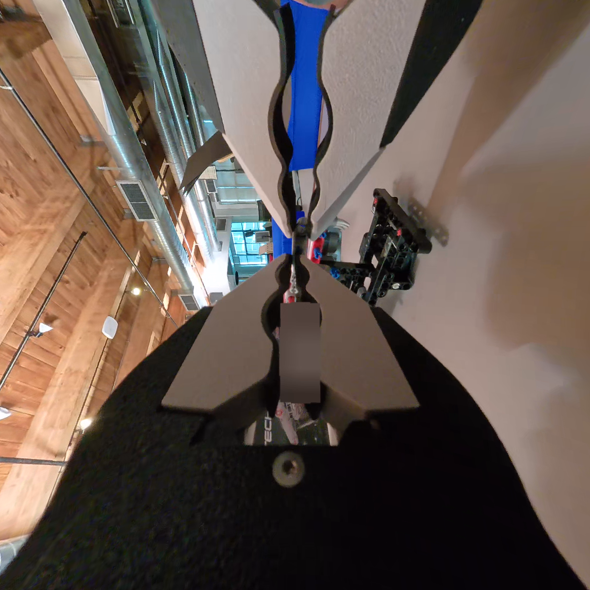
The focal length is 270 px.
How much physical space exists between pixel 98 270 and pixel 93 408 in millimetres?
1989

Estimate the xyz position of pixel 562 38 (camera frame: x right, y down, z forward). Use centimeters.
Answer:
(8.9, -8.6, 8.7)

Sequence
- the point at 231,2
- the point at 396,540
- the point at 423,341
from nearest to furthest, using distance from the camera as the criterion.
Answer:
the point at 396,540, the point at 231,2, the point at 423,341

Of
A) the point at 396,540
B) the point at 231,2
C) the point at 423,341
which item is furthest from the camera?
the point at 423,341

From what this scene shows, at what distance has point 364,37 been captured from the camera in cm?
7.3

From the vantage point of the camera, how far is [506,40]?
107mm

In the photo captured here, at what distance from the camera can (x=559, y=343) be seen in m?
0.095

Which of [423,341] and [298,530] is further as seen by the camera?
[423,341]

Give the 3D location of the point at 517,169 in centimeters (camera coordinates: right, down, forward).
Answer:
(8.9, -5.0, 10.6)

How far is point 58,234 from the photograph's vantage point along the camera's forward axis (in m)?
2.759

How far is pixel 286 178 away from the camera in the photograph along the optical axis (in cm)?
11.8

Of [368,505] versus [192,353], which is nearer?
[368,505]

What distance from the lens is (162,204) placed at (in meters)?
4.122

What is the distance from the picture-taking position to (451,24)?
0.068 metres

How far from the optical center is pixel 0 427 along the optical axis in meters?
2.528

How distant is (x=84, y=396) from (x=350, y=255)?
12.702ft

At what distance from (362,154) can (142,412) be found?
0.107 metres

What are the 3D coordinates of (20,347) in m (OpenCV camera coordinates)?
(-2.710, 0.511, 2.627)

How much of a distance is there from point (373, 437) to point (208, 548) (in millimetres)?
36

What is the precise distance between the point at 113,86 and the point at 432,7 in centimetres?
420.3

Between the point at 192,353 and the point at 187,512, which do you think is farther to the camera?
the point at 192,353

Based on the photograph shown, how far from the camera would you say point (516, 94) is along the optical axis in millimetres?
104

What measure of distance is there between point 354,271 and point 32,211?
13.278ft
